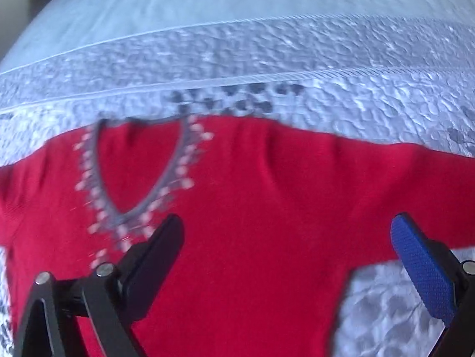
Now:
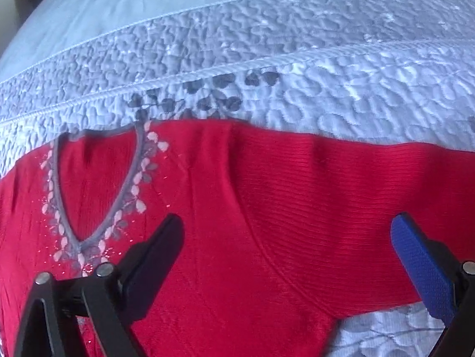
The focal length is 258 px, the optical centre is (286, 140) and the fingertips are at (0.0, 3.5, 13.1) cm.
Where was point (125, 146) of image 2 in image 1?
[170, 134]
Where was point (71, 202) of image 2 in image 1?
[111, 179]
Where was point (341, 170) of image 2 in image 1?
[352, 160]
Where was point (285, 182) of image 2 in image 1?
[311, 167]
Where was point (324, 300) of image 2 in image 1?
[341, 254]
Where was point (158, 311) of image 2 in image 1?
[199, 271]
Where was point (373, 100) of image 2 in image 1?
[375, 111]
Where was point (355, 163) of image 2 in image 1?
[361, 155]
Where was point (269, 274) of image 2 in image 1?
[299, 234]
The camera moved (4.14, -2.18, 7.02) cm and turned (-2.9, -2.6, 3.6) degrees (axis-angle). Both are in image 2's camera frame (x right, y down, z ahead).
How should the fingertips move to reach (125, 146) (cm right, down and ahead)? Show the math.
Match in image 1: (170, 134)
Lens distortion: too large to triangulate
Estimated depth ≈ 24.7 cm
Right of the camera ≈ -17.9 cm
Down from the camera ≈ 0.6 cm
Offset = (right, down, depth) − fingertips = (-17.9, 0.6, 24.7) − (0.0, 3.5, 13.1) = (-17.9, -2.9, 11.6) cm
If I closed now, would that point be between the fingertips? no
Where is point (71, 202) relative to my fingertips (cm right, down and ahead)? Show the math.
Match in image 1: (111, 179)
Lens distortion: too large to triangulate
Estimated depth ≈ 21.1 cm
Right of the camera ≈ -24.6 cm
Down from the camera ≈ 7.0 cm
Offset = (right, down, depth) − fingertips = (-24.6, 7.0, 21.1) − (0.0, 3.5, 13.1) = (-24.6, 3.5, 8.0) cm
If I closed now, would that point be between the fingertips? no
